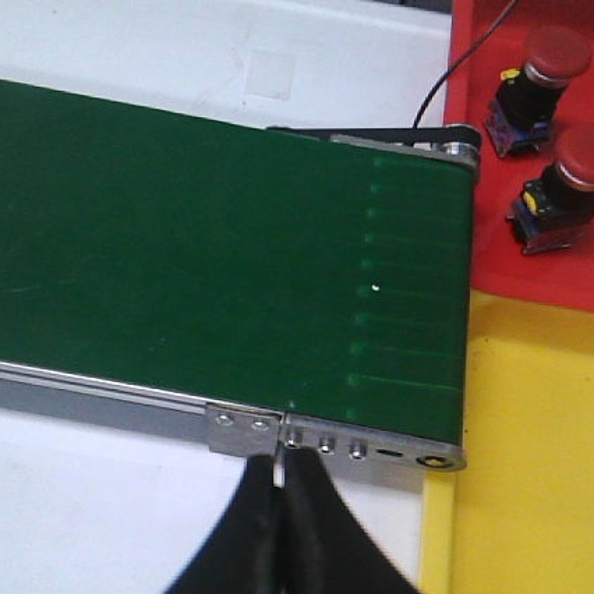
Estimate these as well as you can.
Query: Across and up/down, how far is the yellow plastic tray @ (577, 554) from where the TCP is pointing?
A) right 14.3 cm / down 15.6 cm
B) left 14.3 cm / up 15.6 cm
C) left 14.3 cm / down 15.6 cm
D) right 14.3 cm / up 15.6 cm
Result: A
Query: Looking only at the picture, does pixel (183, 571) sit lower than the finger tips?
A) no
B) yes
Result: B
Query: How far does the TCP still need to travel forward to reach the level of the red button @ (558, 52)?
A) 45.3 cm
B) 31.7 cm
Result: B
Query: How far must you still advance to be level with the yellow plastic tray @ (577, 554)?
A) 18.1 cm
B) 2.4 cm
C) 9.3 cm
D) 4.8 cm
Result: A
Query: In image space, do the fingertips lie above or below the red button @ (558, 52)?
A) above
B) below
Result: B
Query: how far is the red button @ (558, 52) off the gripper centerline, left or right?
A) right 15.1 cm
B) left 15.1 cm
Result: A
